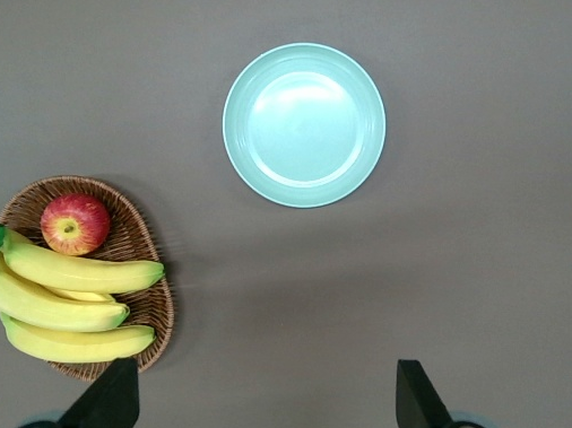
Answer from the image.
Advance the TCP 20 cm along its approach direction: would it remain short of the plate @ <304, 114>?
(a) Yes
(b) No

a

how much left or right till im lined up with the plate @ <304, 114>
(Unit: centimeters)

right 2.0 cm

